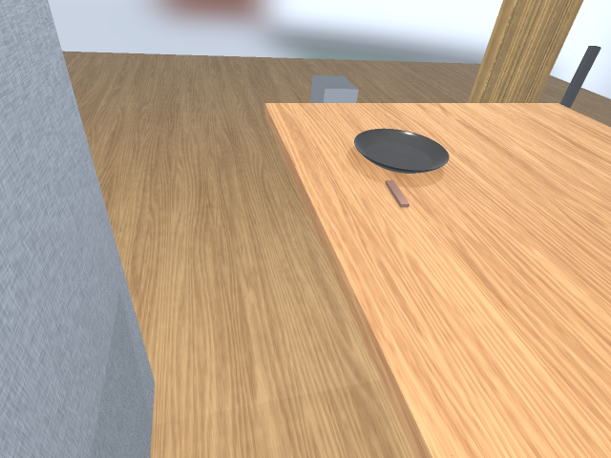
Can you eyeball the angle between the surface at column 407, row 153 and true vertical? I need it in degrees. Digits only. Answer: 90
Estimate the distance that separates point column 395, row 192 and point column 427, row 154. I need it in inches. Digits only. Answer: 6.0
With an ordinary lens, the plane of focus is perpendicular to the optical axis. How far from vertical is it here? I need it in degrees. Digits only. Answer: 37
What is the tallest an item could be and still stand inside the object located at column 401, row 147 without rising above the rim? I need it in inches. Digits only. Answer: 0.6
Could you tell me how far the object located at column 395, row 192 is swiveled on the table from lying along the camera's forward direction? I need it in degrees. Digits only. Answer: 13
